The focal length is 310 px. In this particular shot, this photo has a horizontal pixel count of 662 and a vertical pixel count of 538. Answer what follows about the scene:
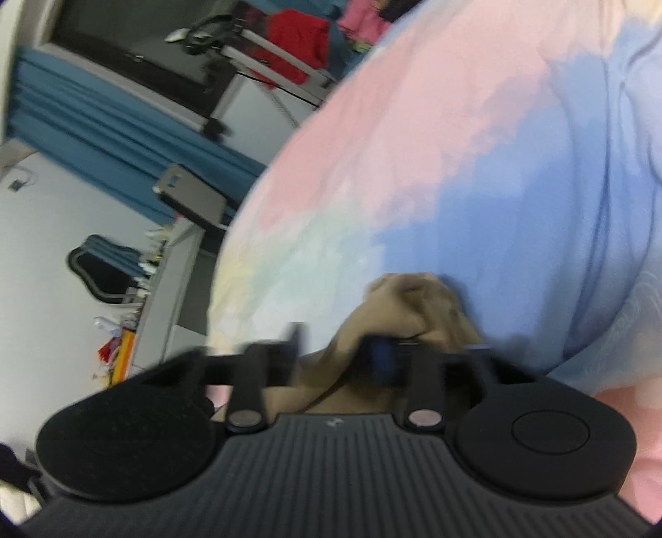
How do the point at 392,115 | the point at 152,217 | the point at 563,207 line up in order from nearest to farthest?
the point at 563,207 → the point at 392,115 → the point at 152,217

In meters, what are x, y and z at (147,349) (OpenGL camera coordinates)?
(-0.751, -0.366, -1.010)

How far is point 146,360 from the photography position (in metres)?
0.980

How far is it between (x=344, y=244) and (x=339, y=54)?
3.732 feet

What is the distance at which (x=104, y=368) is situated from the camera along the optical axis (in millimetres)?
1072

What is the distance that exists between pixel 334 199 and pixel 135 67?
184.2 centimetres

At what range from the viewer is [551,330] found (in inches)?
4.57

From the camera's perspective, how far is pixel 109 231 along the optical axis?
1501 millimetres

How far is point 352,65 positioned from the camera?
1073 millimetres

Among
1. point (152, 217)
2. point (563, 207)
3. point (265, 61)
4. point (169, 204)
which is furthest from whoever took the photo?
point (152, 217)

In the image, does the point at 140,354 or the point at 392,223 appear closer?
the point at 392,223

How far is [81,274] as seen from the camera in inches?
47.49

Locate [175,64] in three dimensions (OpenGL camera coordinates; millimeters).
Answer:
(-923, 1107, -1319)

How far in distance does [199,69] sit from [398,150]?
5.546ft

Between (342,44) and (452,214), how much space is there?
118.1 cm

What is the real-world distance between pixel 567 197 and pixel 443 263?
90 mm

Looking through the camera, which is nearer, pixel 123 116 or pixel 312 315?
pixel 312 315

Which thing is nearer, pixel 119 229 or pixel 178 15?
pixel 178 15

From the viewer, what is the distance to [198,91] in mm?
1463

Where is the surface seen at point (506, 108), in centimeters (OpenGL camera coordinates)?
(12.5, 11.0, -18.2)

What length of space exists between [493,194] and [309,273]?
0.191 m

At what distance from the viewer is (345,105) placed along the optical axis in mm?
412

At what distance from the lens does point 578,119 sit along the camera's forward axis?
0.130 m
